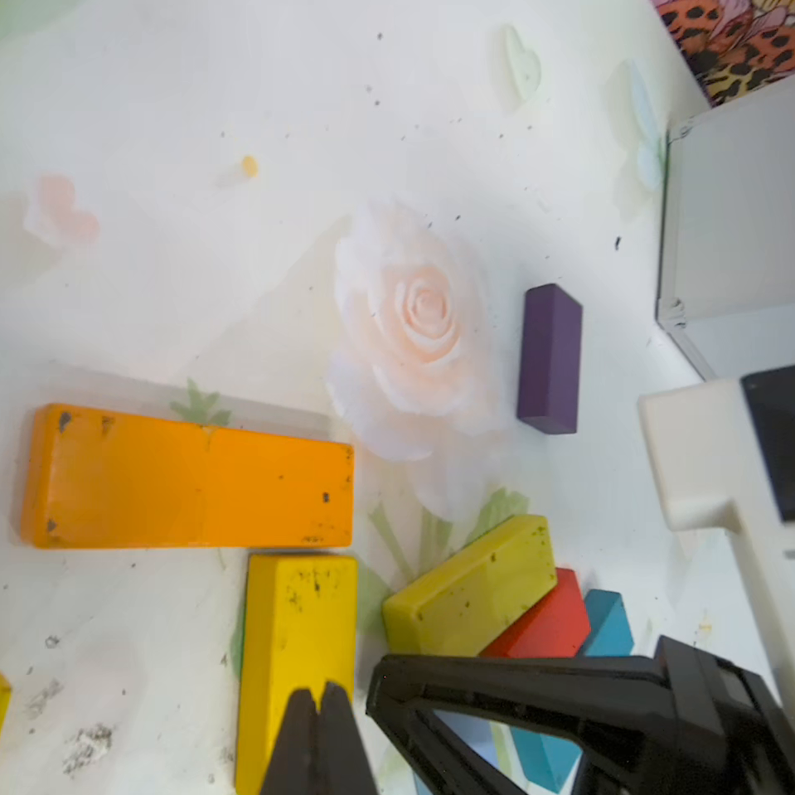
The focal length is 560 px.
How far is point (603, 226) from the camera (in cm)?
33.6
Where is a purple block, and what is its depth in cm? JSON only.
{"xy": [553, 317], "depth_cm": 25.6}
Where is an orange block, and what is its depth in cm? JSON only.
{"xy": [128, 479], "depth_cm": 12.5}
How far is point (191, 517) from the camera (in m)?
0.13
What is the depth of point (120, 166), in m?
0.14
